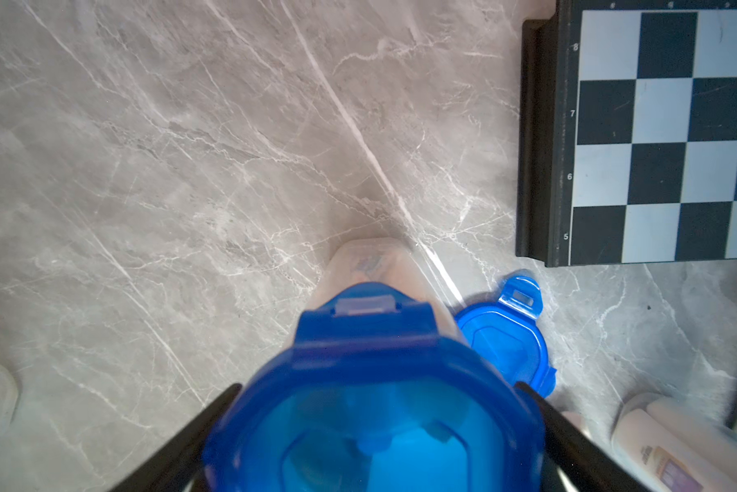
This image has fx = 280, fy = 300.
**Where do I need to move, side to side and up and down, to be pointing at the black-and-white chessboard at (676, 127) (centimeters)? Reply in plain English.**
18.5 centimeters to the right and 7.0 centimeters up to line up with the black-and-white chessboard at (676, 127).

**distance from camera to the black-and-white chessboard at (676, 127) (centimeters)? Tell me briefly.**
That's 17.1 centimeters.

